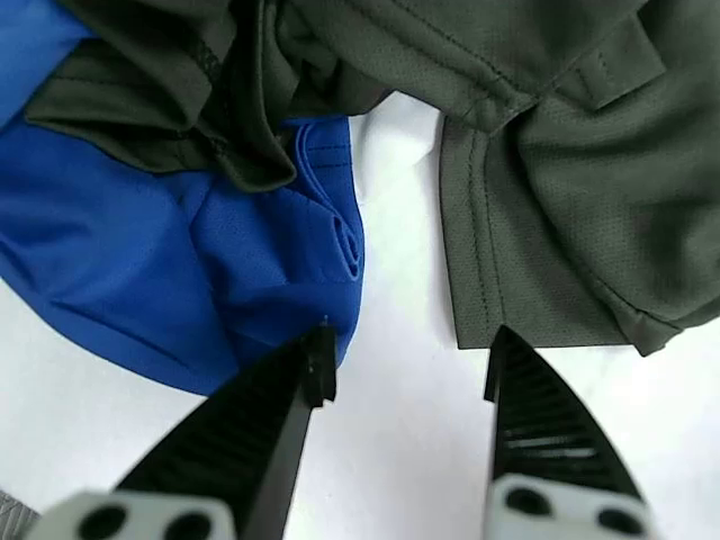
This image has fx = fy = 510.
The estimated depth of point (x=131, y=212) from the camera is 153 mm.
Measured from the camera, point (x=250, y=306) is 177 mm away.
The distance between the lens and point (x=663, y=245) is 141 mm.
